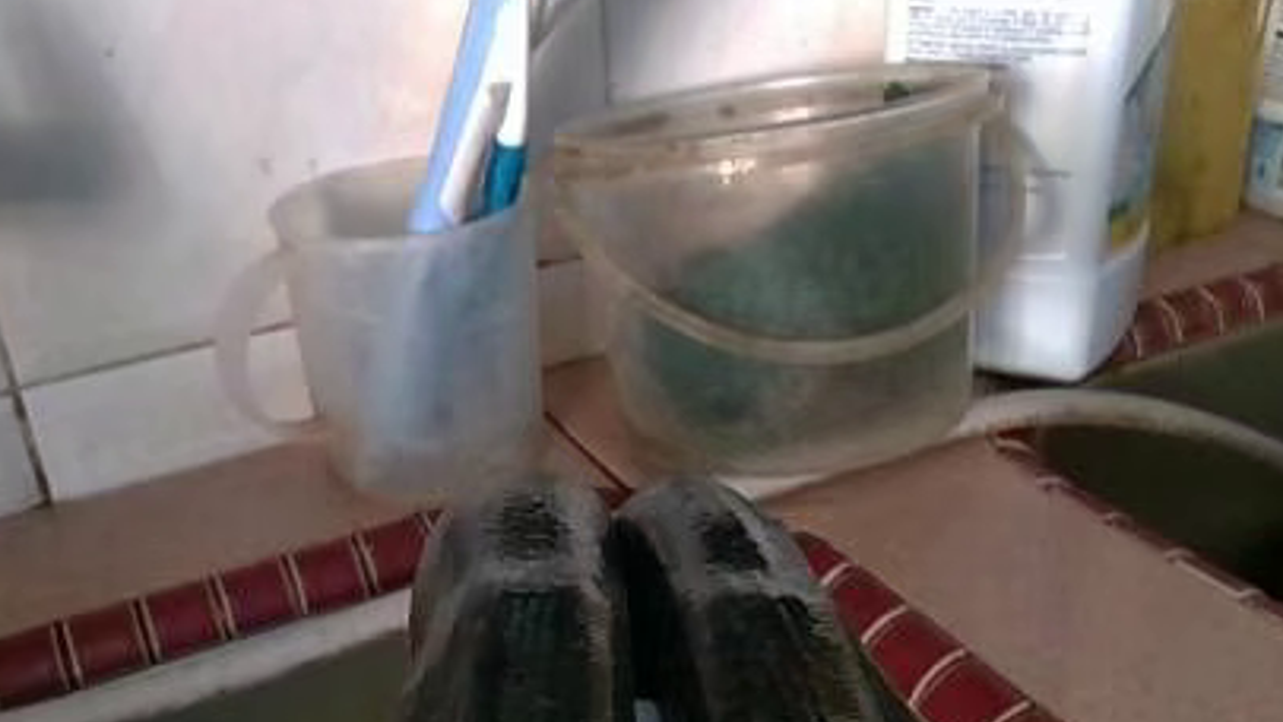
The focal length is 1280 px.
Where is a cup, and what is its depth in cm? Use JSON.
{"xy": [416, 327], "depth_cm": 32.0}
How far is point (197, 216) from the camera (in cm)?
35.4
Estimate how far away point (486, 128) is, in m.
0.304
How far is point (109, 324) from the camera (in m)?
0.356
